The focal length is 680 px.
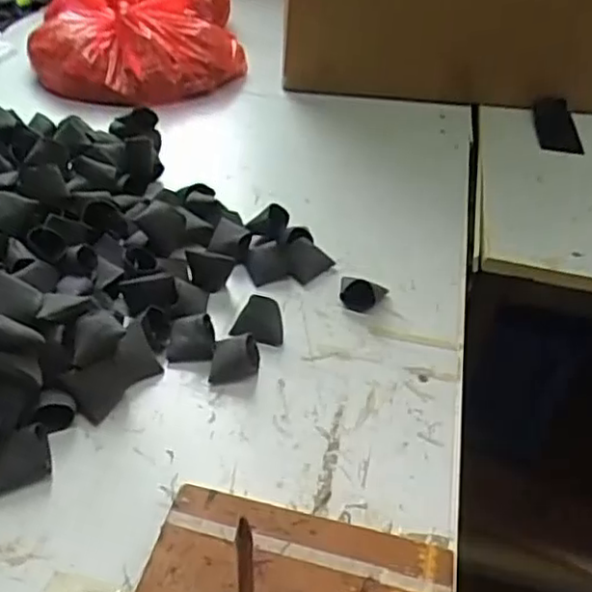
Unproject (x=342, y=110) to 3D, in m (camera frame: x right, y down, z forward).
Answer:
(0.064, -0.255, 0.934)

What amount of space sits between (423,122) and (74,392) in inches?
24.42

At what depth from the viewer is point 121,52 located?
0.89m

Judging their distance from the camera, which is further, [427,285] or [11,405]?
[427,285]

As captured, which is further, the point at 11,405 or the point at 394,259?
the point at 394,259

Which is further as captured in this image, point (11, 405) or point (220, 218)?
point (220, 218)

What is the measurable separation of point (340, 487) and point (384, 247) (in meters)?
0.67

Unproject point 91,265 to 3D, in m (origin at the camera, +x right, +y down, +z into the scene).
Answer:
(-0.179, -0.027, 0.595)

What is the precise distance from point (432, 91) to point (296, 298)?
78.5cm

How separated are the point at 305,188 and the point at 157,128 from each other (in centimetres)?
28.6

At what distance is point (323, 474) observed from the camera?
474mm

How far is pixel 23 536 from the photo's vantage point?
42.1 centimetres

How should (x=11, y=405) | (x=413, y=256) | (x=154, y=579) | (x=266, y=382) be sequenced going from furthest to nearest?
(x=413, y=256) → (x=266, y=382) → (x=11, y=405) → (x=154, y=579)

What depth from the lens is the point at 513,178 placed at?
2.664ft

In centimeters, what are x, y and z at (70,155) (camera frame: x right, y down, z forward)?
(-23.7, -14.8, 71.7)

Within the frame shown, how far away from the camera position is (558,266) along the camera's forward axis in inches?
27.00

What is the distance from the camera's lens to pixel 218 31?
0.95m

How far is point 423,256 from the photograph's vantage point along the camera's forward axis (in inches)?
42.44

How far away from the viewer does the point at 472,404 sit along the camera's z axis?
101.3 cm

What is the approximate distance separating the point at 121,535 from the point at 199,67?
0.66 meters

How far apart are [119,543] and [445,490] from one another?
0.720 ft

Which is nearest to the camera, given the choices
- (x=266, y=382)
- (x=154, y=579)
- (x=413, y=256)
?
(x=154, y=579)

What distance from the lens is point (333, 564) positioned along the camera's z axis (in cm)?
41.1
